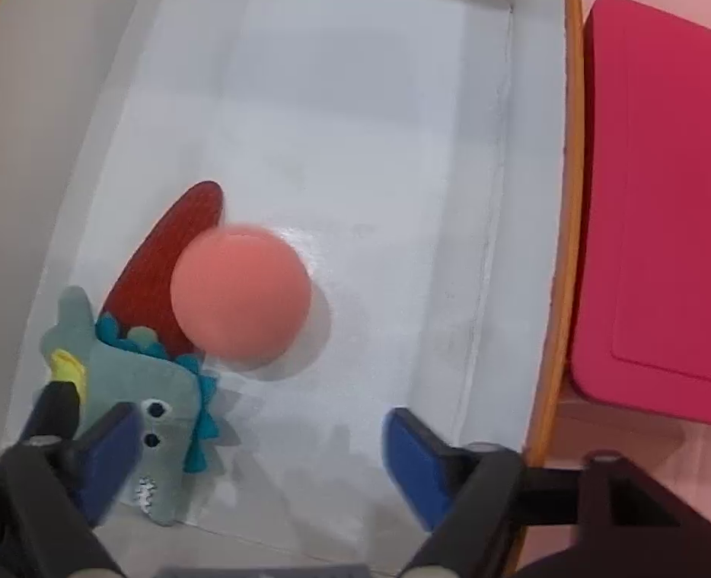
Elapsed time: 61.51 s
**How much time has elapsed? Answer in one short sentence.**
The elapsed time is 61.51 s.

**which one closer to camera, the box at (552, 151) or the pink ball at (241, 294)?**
The box is closer to the camera.

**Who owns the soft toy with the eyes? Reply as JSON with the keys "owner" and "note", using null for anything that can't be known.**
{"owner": null, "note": "The photo can't show who owns the toy."}

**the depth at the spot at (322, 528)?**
The depth is 23.3 cm.

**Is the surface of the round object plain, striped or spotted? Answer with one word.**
Plain

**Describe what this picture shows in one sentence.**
A gripper with blue pads reaches into a white tray holding a coral-pink ball and a plush monster toy with a dark red piece, with a bright pink object beside the tray.

